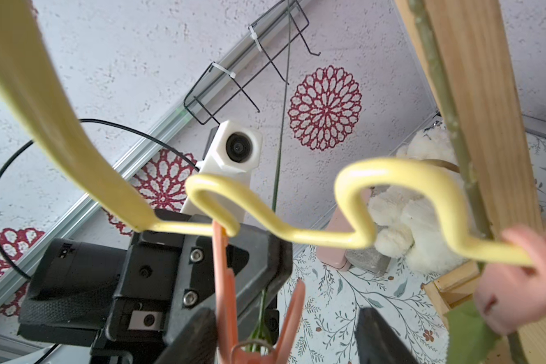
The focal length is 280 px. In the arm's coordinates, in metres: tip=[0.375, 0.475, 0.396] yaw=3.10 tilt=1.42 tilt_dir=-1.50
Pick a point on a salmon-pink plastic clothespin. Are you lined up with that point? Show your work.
Salmon-pink plastic clothespin: at (249, 356)
Spot straight below the gripper: (287, 324)
Offset right in the image ≈ -0.019 m
Offset up in the image ≈ -0.005 m
Image right, in the arm's axes = (cos(yaw), sin(yaw)) = (cos(3.10), sin(3.10)) = (-0.999, 0.042)
Image up, in the arm's axes = (-sin(yaw), cos(yaw)) = (-0.042, -0.999)
Move = offset right × image right + offset up × image up = -0.019 × (-0.999, 0.042) + (-0.005) × (-0.042, -0.999) = (0.019, 0.004) m
Goal = tip + move = (0.375, 0.475) + (0.019, 0.004) = (0.394, 0.479) m
Length of the move = √(0.019² + 0.004²) = 0.019 m
Lined up (within 0.02 m)? 0.019 < 0.02, so yes
